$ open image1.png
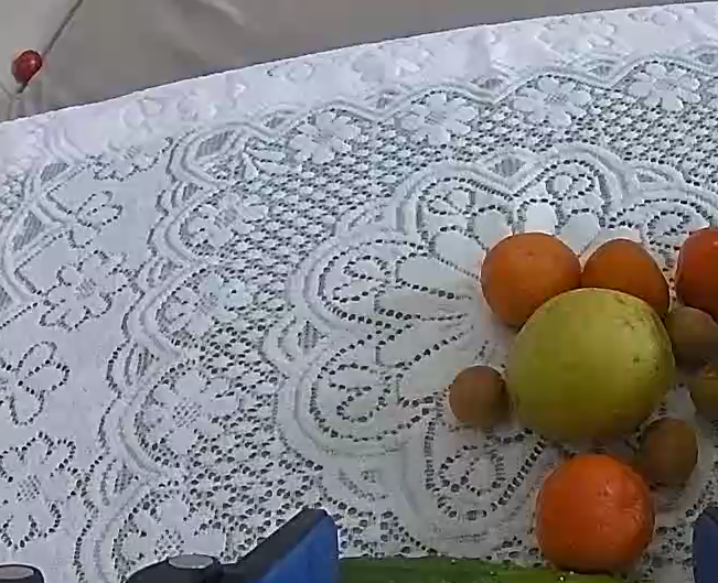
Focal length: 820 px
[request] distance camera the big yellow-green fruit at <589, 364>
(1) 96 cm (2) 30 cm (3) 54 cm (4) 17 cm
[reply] 2
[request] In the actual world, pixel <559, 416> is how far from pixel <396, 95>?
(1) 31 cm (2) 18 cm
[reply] 1
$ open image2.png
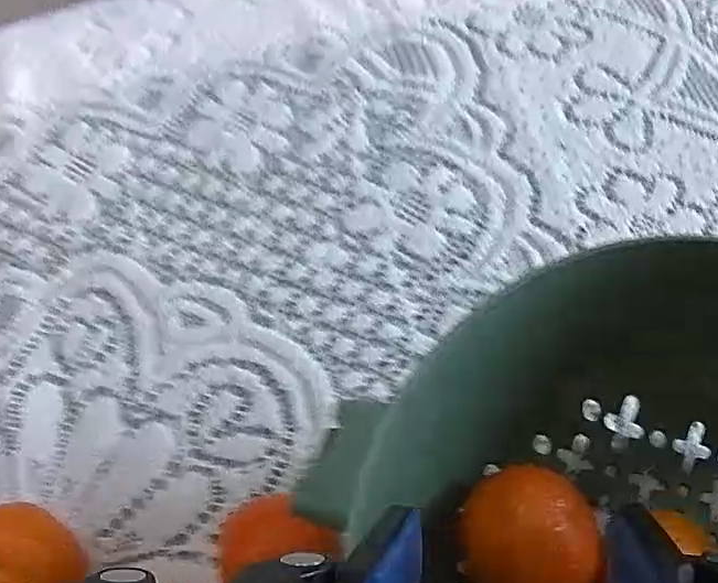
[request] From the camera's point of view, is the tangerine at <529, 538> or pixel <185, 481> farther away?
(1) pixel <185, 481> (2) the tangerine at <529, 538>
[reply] 1
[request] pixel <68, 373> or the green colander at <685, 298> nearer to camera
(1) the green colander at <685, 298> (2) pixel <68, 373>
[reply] 1
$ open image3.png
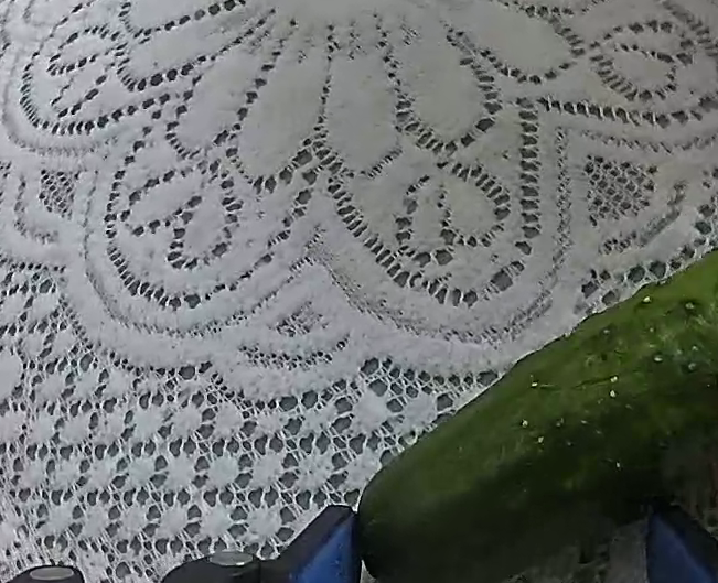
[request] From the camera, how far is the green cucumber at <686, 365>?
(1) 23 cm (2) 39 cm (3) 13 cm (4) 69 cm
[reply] 3
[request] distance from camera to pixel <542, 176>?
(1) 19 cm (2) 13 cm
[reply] 1
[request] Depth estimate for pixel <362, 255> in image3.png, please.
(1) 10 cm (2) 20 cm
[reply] 2
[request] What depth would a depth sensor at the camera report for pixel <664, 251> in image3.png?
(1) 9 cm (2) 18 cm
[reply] 2
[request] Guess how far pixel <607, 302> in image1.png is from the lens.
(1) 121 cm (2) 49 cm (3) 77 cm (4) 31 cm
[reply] 4
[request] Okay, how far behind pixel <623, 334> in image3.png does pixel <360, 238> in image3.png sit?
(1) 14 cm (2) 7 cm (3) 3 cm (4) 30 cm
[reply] 2
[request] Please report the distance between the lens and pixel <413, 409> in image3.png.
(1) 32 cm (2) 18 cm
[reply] 2
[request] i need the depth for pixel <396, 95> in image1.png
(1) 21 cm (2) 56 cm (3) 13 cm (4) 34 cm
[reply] 2
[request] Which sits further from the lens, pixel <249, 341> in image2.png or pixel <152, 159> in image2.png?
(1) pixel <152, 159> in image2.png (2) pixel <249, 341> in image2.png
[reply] 1
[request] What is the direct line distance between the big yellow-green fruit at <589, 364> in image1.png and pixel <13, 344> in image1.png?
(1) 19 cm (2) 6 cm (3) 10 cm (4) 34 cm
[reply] 4
